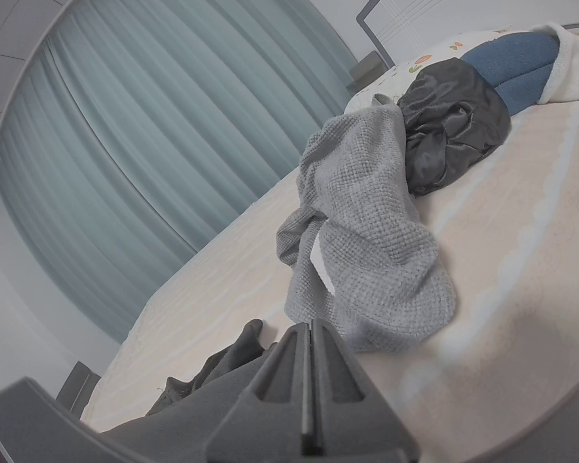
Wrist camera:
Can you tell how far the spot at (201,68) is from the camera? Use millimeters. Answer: 1000
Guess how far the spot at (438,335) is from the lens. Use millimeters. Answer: 97
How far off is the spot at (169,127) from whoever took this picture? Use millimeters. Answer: 1116
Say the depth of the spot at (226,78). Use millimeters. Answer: 1044
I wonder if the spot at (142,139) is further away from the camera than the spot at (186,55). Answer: Yes
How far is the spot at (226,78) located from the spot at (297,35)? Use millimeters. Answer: 556
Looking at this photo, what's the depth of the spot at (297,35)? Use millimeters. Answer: 1004
